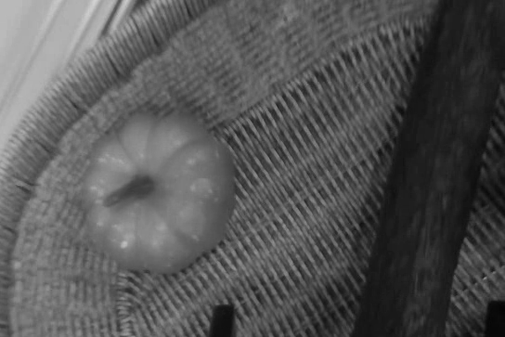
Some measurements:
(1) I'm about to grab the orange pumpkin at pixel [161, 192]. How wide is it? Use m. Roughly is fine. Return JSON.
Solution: {"answer_m": 0.07}
